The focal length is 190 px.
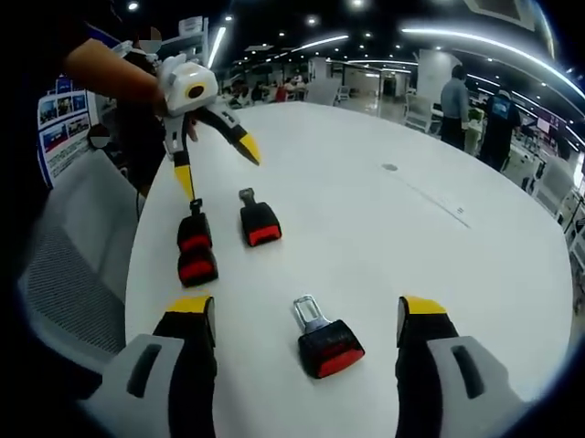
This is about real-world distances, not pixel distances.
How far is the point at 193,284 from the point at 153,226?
0.199 meters

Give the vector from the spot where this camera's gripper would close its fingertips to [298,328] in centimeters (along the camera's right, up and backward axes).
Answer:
(-0.4, -5.4, -5.1)

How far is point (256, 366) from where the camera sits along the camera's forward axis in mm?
142

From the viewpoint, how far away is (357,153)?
540mm

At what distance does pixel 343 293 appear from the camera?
0.207 metres

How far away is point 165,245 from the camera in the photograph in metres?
0.270

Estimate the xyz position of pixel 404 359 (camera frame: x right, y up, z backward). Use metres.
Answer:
(0.041, -0.055, -0.051)

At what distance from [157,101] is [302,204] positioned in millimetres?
307

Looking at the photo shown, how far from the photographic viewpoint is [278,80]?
5.087 meters

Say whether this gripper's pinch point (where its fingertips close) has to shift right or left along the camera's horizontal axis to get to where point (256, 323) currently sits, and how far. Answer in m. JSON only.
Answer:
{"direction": "left", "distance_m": 0.049}

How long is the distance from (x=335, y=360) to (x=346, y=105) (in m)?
5.549

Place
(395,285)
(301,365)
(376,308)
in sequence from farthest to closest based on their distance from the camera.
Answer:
(395,285)
(376,308)
(301,365)

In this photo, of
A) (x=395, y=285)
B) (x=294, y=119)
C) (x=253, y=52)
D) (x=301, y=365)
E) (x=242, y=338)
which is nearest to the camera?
(x=301, y=365)

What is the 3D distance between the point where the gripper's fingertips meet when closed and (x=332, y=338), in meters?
0.054

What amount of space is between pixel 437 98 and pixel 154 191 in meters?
4.987

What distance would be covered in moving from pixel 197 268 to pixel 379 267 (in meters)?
0.230

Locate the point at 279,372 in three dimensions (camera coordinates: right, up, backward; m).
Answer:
(-0.018, -0.148, -0.138)

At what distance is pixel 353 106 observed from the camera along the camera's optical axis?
4.457 meters

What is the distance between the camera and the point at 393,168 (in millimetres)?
465

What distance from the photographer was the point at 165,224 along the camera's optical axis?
1.035 ft

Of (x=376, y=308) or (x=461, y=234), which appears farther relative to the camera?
(x=461, y=234)

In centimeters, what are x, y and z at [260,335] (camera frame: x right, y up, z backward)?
(-4.0, -12.3, -17.0)

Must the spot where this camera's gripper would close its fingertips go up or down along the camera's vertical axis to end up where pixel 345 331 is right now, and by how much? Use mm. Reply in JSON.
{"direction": "down", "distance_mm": 41}

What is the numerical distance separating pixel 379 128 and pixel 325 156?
0.517 meters

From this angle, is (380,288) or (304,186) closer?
(380,288)

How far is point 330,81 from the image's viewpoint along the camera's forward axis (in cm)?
136.5

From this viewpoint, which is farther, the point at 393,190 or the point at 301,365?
the point at 393,190
